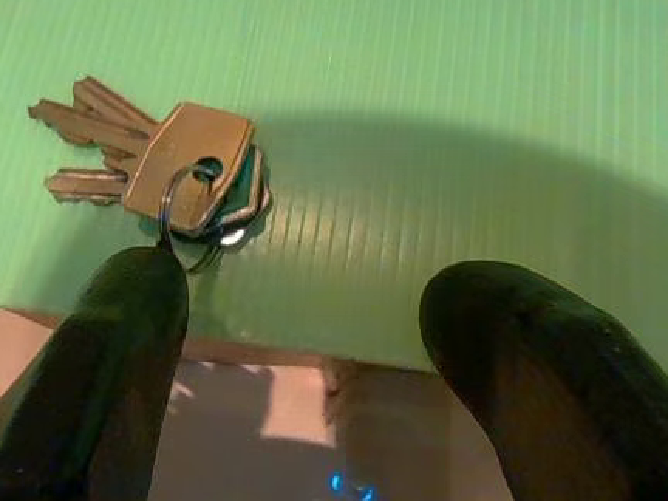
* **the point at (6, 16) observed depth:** 13.5 cm
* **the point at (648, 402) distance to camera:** 6.6 cm
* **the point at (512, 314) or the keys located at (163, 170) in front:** the point at (512, 314)
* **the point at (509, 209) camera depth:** 11.9 cm
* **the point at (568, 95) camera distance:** 12.6 cm
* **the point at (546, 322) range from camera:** 7.7 cm
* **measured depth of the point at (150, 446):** 7.7 cm
